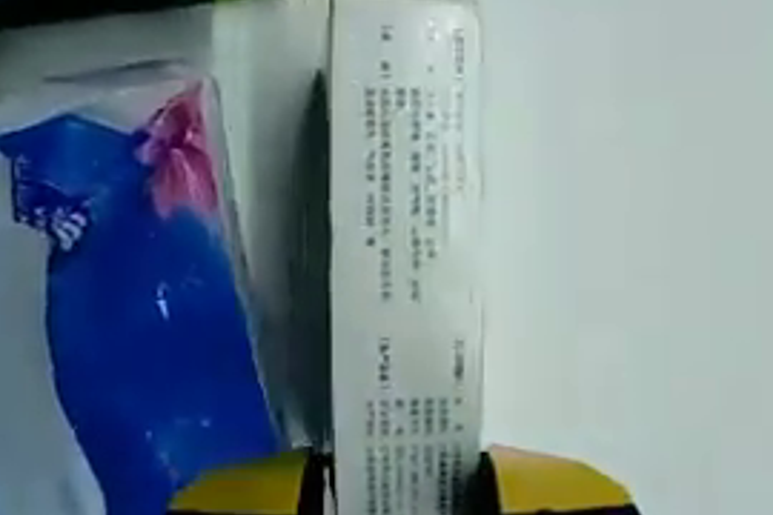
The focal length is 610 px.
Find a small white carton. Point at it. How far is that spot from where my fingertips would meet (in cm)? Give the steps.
Where the fingertips would meet: pixel (448, 436), depth ≈ 12.8 cm
Small white carton: pixel (405, 50), depth ≈ 10.0 cm
Ahead = object depth - fingertip depth = 10.0 - 12.8 = -2.8 cm
Right of the fingertips ≈ -1.0 cm
Down from the fingertips ≈ -7.9 cm
Straight-line distance = √(ahead² + right² + down²) = √((-2.8)² + (-1.0)² + (-7.9)²) = 8.4 cm
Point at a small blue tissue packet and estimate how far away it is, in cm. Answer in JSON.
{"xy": [55, 307], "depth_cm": 9.6}
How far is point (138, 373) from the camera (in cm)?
10.6
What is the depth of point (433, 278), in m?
0.099
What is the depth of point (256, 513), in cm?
8.4
